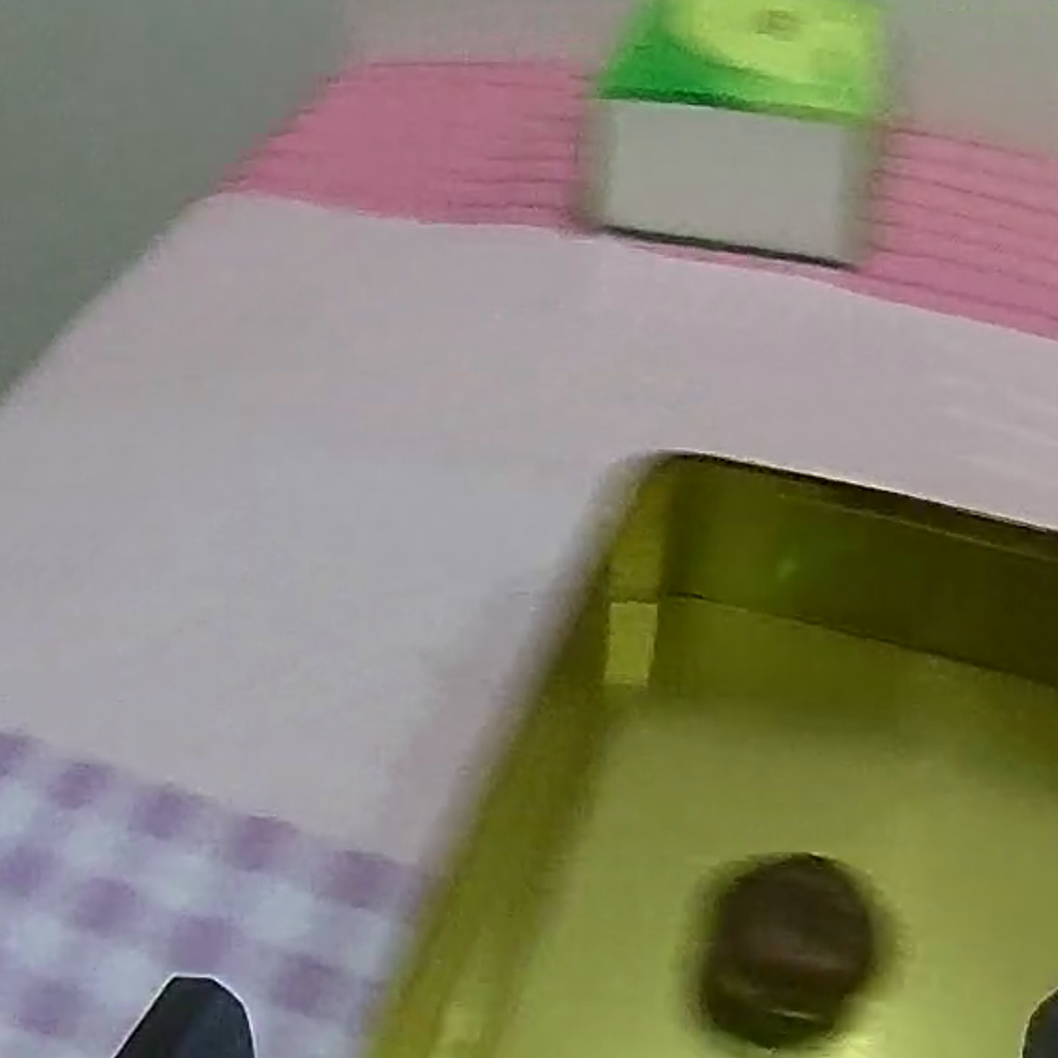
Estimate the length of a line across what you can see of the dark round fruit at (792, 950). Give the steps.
Real span ≈ 3.1 cm
Opposite edges: (709, 936), (875, 965)
Apparent span = √((875 − 709)² + (965 − 936)²) = 169 px
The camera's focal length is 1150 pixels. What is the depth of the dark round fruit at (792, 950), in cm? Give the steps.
Distance = focal length × real span / apparent span = 1150 × 3.1 / 169 = 21.1 cm
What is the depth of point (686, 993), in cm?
22.7
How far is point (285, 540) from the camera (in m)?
0.30
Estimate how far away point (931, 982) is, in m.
0.23
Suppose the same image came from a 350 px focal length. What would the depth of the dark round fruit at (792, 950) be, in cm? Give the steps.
Distance = focal length × real span / apparent span = 350 × 3.1 / 169 = 6.4 cm
